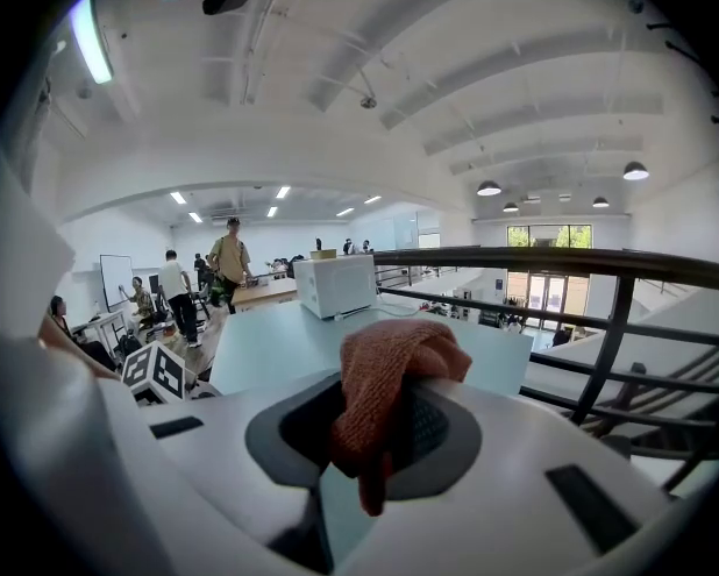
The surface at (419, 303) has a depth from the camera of 93.3 centimetres.
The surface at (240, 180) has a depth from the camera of 194.5 centimetres.
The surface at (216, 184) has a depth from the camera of 183.1 centimetres.
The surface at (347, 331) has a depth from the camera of 64.3 centimetres.
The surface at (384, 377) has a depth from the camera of 7.1 centimetres.
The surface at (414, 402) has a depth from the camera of 7.1 centimetres.
